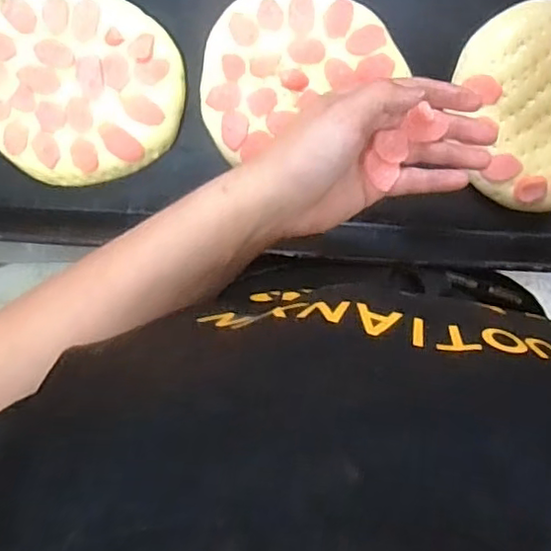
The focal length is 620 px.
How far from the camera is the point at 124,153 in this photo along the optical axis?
0.462 meters

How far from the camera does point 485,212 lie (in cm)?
45.0

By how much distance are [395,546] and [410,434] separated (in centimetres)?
3.8

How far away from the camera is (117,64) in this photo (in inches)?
17.56

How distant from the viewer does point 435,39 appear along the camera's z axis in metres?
0.433

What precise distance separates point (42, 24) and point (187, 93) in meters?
0.109

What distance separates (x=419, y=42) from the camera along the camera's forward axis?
0.436 metres

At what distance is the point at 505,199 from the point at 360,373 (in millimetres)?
275

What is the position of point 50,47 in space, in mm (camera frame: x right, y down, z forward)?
(-158, -166, 451)

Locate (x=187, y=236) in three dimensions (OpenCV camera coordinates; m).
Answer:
(-0.042, -0.022, 0.320)

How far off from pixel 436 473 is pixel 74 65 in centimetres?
39.2

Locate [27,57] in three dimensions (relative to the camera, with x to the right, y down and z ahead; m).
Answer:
(-0.175, -0.160, 0.457)

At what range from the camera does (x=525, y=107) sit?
406 millimetres

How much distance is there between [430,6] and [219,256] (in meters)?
0.257

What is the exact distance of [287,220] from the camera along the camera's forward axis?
0.330 m

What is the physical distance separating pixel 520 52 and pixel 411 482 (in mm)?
334

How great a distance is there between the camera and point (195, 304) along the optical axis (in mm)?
339

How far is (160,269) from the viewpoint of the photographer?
32.2 centimetres
